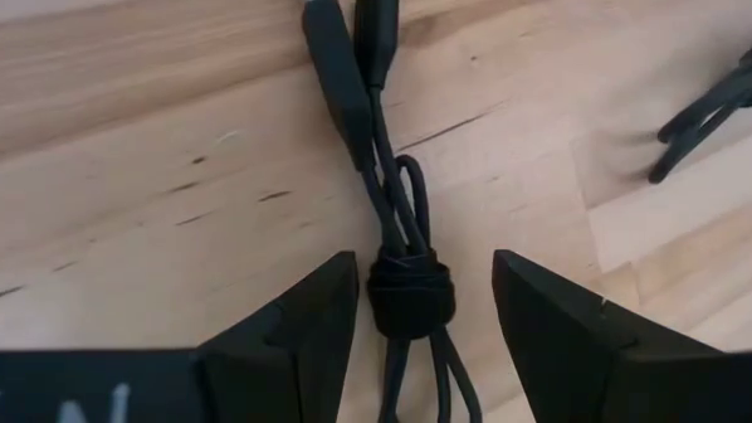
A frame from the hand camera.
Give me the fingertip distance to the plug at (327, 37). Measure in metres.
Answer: Around 0.063 m, I'd say.
